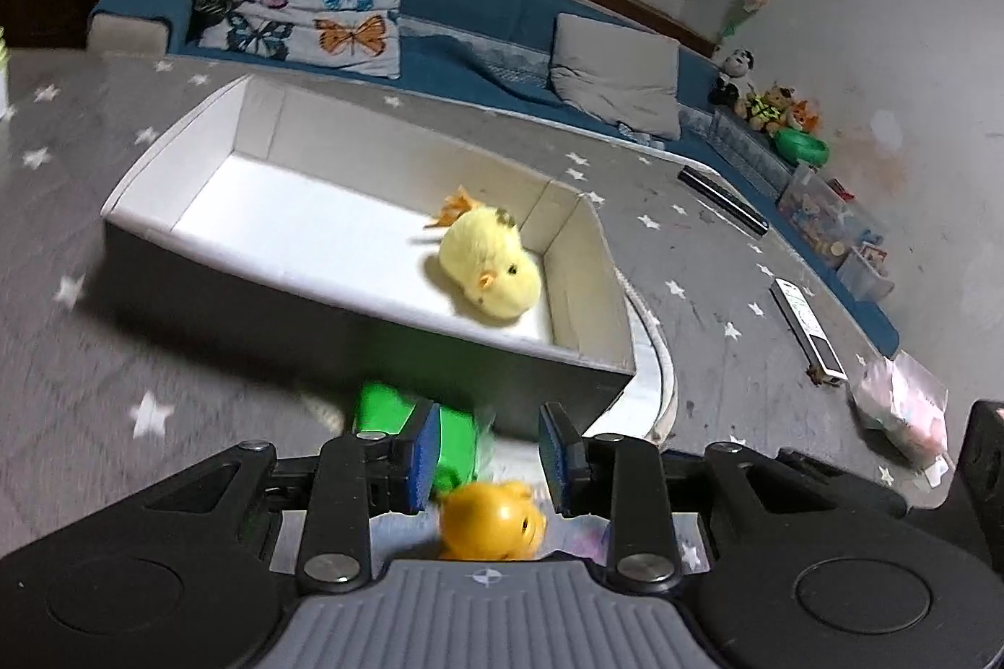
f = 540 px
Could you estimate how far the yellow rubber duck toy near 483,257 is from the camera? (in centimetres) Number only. 34.0
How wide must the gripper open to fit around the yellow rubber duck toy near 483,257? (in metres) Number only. 0.054
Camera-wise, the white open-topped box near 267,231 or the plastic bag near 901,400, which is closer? white open-topped box
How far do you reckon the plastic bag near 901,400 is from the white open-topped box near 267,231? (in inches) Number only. 23.2
